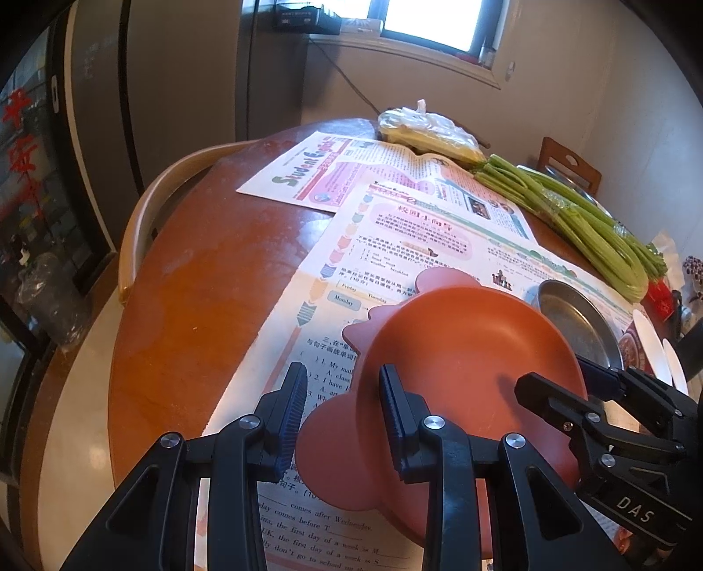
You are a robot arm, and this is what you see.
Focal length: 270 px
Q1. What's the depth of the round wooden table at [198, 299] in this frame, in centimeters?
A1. Somewhere near 16.6 cm.

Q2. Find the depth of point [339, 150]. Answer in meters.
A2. Looks like 0.365 m.

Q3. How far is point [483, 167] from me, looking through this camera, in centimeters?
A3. The camera is 40.0 cm from point [483, 167].

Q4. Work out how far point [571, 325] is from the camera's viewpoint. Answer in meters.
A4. Somewhere near 0.211 m.

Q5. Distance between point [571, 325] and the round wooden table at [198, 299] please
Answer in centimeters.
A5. Roughly 34.0 cm in a straight line.

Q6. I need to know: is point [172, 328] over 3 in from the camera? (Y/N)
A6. Y.

